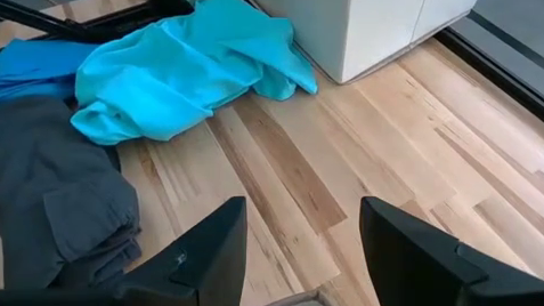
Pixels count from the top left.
Prompt: How much further along its pointing direction must the tool tip go to reach the level of the cloth near [62, 196]?
Response: Still 23.6 cm.

Prompt: Would the gripper have to move left or right to meet the cloth near [62, 196]?
Response: It's left for the cloth near [62, 196].

Prompt: Left of the end effector or right of it, where's the turquoise garment near [159, 77]?
Response: From what I can see, left.

Prompt: How far must the end effector move forward until its tips are level with the turquoise garment near [159, 77]?
Response: It's 40.7 cm.

